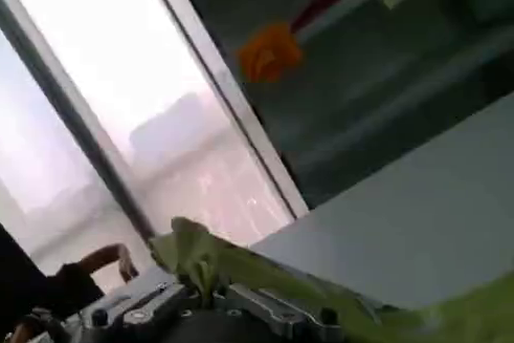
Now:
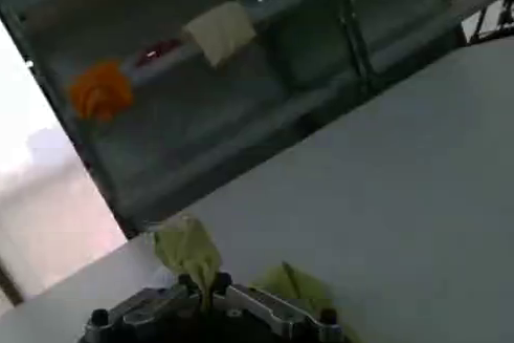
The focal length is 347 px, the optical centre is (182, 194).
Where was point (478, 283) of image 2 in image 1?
out of view
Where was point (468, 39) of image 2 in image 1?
out of view
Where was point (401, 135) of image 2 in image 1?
out of view
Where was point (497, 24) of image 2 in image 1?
out of view
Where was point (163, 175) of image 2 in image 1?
[328, 136]
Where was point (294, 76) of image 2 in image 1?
[478, 11]
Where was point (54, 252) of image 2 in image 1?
[202, 223]
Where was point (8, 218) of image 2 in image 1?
[161, 192]
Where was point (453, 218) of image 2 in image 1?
out of view
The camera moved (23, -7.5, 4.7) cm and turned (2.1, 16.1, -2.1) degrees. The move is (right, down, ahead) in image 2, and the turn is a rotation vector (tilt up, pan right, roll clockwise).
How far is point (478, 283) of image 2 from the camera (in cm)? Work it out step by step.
Same point in image 1: out of view, so can't triangulate
Estimated depth ≈ 22.6 cm
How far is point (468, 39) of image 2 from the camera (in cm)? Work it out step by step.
Same point in image 1: out of view, so can't triangulate
Estimated depth ≈ 179.4 cm
